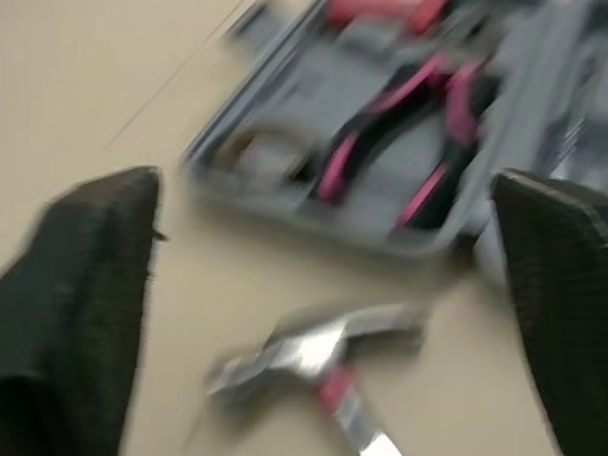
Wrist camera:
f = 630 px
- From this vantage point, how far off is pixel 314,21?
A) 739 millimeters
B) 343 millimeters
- B)
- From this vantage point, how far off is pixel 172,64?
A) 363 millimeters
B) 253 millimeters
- A)
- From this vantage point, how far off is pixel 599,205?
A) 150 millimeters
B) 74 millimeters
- B)
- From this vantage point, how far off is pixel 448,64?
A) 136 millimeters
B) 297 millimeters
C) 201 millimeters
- B)
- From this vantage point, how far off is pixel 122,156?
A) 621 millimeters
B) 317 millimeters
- B)
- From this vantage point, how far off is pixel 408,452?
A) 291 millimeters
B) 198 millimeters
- B)
